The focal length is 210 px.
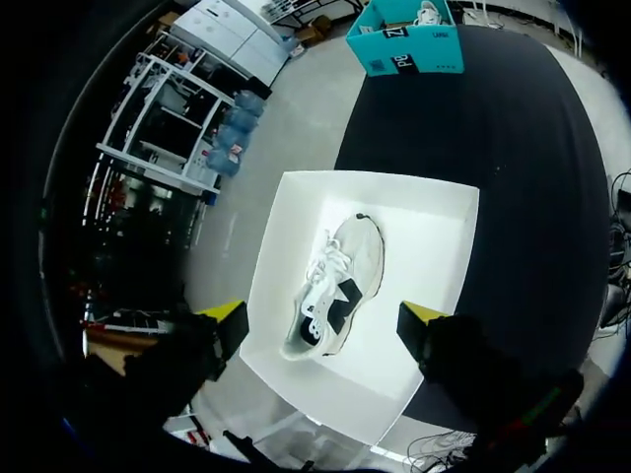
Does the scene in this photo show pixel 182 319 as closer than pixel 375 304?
Yes

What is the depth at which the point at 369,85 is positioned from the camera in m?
0.478

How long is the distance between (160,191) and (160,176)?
247 mm

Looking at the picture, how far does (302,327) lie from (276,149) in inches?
74.36

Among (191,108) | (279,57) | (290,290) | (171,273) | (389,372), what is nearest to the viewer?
(389,372)

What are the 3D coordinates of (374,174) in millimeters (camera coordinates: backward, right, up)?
(-258, 70, 74)

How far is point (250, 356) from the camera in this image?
1.142 feet

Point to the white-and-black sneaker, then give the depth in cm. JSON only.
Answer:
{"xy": [341, 287], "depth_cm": 33.0}

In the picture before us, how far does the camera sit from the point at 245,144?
2265mm

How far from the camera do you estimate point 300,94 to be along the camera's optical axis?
1966mm

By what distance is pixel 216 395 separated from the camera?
5.987 ft

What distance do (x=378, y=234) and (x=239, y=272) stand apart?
1.781 m

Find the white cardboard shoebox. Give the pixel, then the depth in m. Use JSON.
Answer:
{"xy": [434, 247], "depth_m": 0.319}

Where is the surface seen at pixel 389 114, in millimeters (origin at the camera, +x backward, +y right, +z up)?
(-424, 167, 281)

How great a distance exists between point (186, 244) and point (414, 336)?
3.471m

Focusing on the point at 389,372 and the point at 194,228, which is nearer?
the point at 389,372

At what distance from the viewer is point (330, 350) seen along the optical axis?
359 mm

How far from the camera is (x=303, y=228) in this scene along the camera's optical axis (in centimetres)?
42.3

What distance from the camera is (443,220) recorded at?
0.315m
